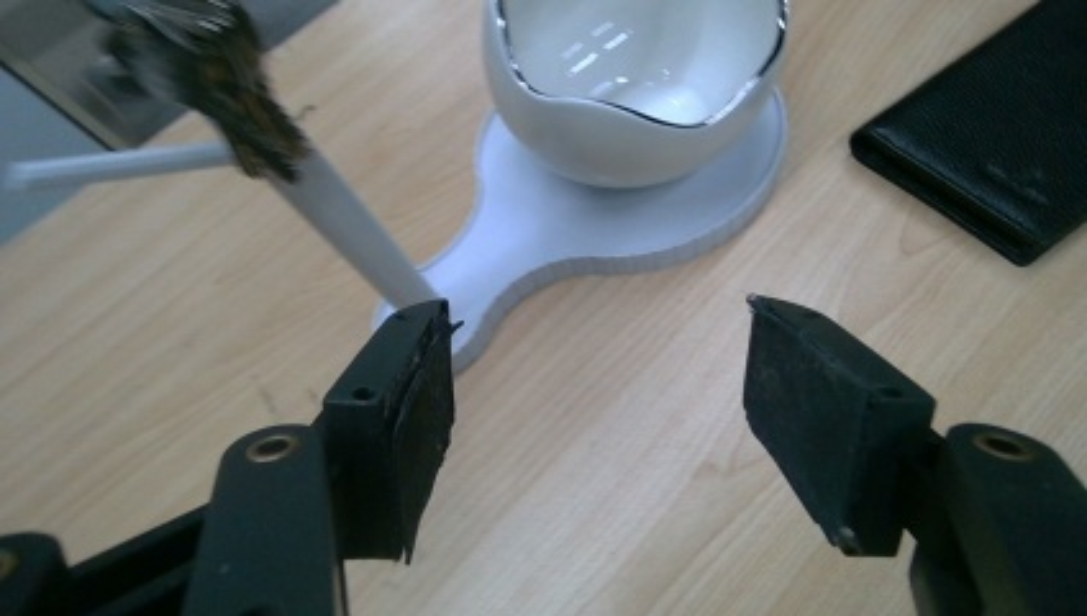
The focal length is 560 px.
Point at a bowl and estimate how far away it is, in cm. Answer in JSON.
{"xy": [631, 83], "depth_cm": 31.1}
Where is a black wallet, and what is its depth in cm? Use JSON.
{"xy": [980, 139], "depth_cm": 24.7}
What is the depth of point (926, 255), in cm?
24.4
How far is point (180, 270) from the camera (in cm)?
34.6
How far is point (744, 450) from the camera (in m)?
0.222
